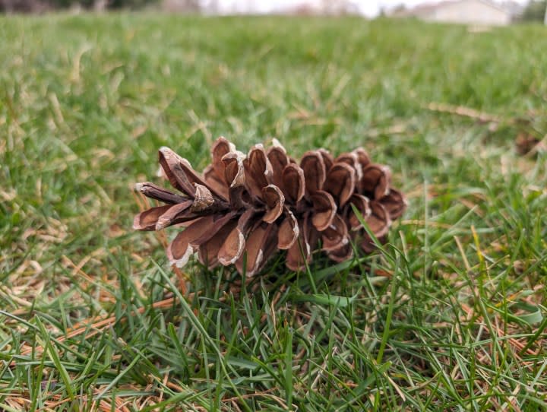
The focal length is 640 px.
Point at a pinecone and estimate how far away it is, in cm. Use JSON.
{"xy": [270, 206], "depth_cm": 26.6}
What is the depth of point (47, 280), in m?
0.301
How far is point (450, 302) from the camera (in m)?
0.272
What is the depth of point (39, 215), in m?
0.330
